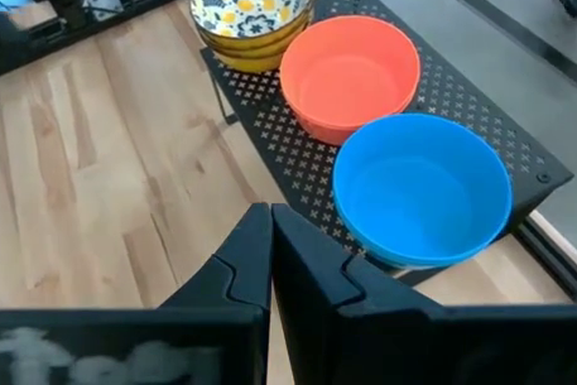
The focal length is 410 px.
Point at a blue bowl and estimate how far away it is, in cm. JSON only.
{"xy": [422, 181], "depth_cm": 33.1}
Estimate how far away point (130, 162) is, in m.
0.585
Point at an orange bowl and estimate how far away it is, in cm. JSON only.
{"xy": [351, 62], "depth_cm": 40.6}
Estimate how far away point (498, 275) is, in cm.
42.7
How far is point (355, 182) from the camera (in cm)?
32.5
